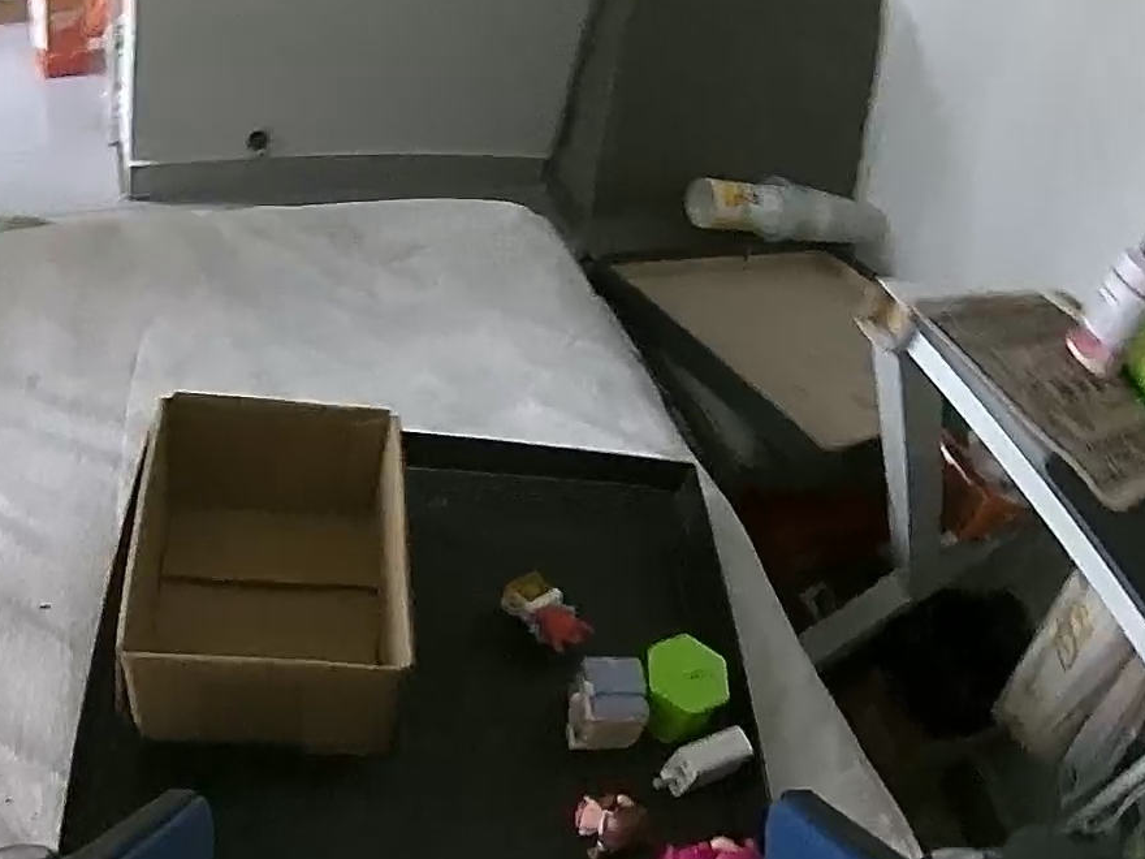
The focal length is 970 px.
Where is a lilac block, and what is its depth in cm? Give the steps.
Position in the image: (609, 704)
Edge pixels: (608, 656), (608, 750)
Size in the image = 750 - 656 = 94 px
Physical size ≈ 5.6 cm
Depth = focal length × physical size / size in the image = 970 × 5.6 / 94 = 57.8 cm
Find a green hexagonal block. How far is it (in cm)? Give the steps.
Position in the image: (686, 673)
Edge pixels: (683, 634), (693, 738)
Size in the image = √((693 - 683)² + (738 - 634)²) = 104 px
Physical size ≈ 6.4 cm
Depth = focal length × physical size / size in the image = 970 × 6.4 / 104 = 59.7 cm
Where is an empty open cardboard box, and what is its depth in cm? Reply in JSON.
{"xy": [271, 588], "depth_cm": 59.3}
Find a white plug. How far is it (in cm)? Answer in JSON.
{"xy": [704, 758], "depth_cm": 55.1}
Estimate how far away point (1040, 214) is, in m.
0.91
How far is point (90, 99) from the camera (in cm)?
209.7
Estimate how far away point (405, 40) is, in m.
1.68
